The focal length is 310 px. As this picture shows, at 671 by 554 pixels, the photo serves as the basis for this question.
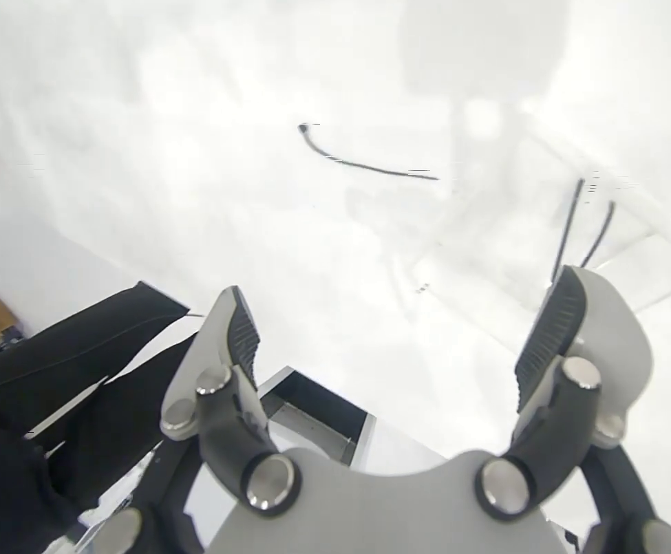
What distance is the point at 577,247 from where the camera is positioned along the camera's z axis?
149 mm

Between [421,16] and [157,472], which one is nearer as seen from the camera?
[157,472]

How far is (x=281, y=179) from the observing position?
0.745 feet

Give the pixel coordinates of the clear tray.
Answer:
(667, 270)

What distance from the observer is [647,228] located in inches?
5.01

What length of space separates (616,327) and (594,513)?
35.0cm

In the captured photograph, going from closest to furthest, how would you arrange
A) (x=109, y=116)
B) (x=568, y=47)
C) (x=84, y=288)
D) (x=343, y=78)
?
(x=568, y=47) < (x=343, y=78) < (x=109, y=116) < (x=84, y=288)

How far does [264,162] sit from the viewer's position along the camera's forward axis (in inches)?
8.89

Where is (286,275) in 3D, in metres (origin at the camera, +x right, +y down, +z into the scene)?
(-0.041, -0.002, 0.288)

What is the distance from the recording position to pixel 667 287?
0.447ft

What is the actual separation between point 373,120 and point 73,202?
36.4 cm

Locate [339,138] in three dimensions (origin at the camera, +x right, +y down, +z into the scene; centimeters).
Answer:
(0.4, -8.5, 18.6)

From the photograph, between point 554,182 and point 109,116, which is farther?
point 109,116

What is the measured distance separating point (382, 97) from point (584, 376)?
0.16 metres

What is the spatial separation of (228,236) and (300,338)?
0.13m

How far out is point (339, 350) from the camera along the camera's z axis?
317 millimetres

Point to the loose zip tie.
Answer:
[364,165]

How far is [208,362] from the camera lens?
0.307 ft

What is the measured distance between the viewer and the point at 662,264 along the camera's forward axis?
5.19 inches
